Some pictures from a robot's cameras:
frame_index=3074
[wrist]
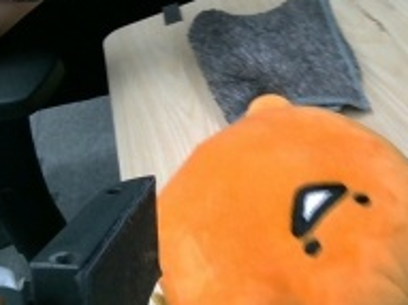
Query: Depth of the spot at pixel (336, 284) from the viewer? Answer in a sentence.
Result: Its depth is about 6.1 in.
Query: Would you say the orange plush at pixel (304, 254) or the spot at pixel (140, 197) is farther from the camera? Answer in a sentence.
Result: The more distant is the orange plush at pixel (304, 254).
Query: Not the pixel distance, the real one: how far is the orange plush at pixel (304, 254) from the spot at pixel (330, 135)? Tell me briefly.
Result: Looks like 2.3 in.
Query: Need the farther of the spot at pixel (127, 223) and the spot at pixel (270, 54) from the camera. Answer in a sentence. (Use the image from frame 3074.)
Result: The spot at pixel (270, 54), it's more distant.
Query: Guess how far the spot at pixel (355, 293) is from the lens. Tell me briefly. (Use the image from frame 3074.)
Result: Depth: 6.0 in.
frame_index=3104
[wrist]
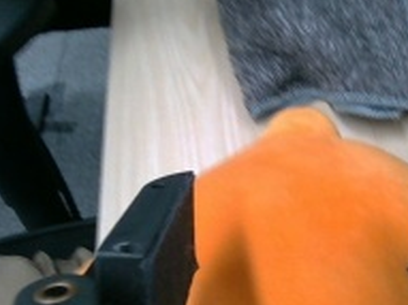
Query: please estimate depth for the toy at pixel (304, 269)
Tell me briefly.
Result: About 4.0 in.
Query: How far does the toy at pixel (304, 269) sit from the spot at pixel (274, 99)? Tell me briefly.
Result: Looks like 7.4 in.
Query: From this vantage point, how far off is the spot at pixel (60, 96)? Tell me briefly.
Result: Estimated at 59.4 in.
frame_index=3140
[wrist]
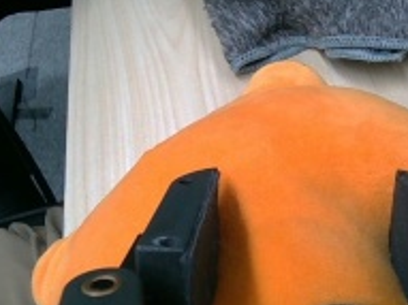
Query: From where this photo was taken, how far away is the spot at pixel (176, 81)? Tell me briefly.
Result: 10.4 in.
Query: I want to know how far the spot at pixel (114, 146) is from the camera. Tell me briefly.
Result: Roughly 9.8 in.
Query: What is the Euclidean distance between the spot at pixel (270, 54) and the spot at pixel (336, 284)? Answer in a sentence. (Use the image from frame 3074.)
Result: It comes to 9.7 in.
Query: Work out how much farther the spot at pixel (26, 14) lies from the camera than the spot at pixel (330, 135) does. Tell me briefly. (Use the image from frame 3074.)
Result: by 10.8 in
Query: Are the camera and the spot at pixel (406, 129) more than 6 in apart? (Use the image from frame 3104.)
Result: yes
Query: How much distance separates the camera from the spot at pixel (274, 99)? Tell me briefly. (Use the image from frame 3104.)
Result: Somewhere near 11.0 in.
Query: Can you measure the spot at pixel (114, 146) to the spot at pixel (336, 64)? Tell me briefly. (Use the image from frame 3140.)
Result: Straight line: 4.9 in.
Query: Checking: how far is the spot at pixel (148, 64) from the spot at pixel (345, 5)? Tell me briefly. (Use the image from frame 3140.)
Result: About 4.7 in apart.
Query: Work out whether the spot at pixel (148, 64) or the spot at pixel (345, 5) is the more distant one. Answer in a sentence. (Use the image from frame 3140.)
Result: The spot at pixel (148, 64) is deeper.
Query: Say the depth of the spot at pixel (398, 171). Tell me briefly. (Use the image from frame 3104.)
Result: Looks like 4.6 in.
